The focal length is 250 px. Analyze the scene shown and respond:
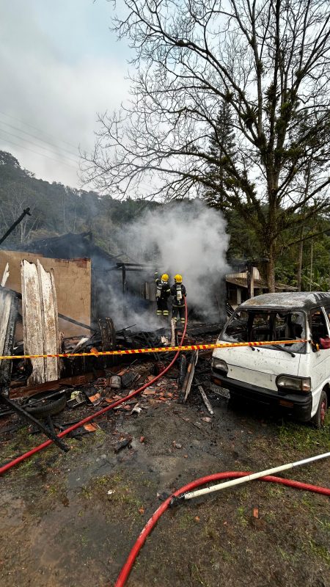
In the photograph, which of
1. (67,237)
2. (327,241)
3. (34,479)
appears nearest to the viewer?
(34,479)

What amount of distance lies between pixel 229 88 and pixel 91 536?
12846 millimetres

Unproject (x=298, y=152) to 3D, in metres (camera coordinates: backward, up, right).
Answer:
(-8.12, 4.67, 4.40)

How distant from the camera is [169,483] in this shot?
265cm

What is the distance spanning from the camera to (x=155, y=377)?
5.39 m

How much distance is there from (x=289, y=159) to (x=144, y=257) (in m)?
8.74

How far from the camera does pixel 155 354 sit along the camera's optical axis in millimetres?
6047

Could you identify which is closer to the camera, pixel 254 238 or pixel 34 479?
pixel 34 479

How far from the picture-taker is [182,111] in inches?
379

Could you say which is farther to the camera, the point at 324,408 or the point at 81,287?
the point at 81,287

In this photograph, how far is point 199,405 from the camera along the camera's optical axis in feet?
14.3

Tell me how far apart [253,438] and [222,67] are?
38.9 feet

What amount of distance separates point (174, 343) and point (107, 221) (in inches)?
1558

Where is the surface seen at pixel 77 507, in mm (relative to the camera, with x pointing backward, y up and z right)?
(-2367, -2061, -845)

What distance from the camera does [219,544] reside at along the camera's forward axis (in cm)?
202

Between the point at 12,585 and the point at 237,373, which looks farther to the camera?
the point at 237,373

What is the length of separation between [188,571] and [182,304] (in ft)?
22.1

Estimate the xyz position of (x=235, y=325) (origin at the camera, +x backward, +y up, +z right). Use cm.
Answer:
(-448, -58, 128)

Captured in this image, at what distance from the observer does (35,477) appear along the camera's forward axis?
274cm

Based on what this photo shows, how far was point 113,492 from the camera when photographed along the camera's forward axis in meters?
2.54

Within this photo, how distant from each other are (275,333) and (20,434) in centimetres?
459

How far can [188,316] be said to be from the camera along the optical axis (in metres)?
11.0

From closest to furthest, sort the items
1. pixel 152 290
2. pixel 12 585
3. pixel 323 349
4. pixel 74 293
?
1. pixel 12 585
2. pixel 323 349
3. pixel 74 293
4. pixel 152 290
